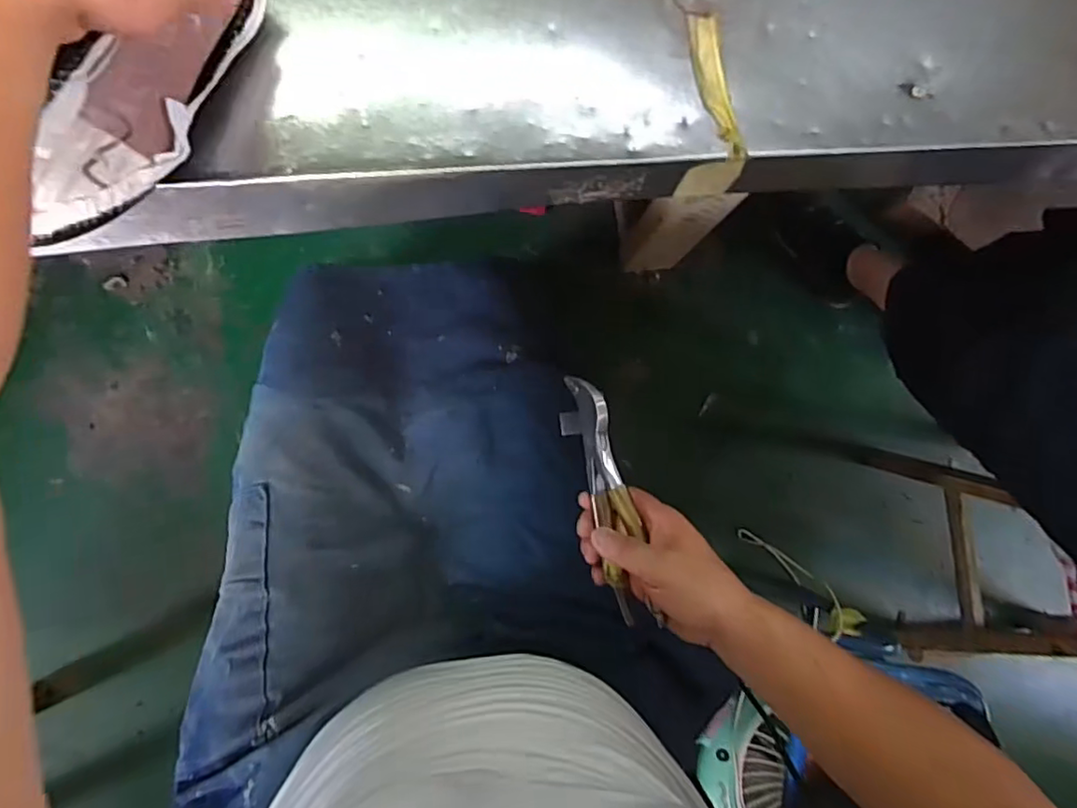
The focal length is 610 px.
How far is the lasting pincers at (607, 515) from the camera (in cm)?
47.5
